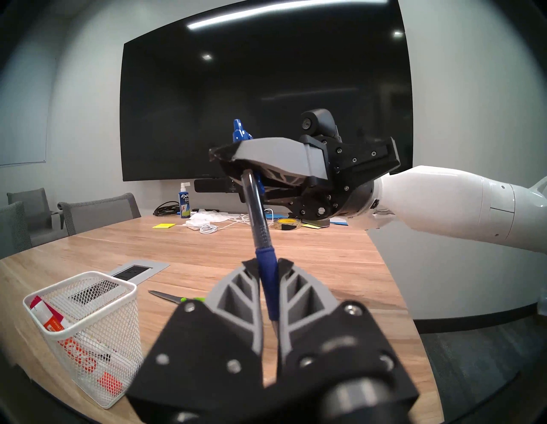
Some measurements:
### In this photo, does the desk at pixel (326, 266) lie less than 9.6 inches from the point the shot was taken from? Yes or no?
No

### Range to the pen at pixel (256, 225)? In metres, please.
0.123 metres

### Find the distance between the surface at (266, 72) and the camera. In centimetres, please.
95.8 centimetres

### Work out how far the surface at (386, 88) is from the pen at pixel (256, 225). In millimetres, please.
1034 millimetres

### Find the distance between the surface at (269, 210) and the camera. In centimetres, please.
120.2 centimetres

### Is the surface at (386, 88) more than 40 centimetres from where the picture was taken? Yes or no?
Yes

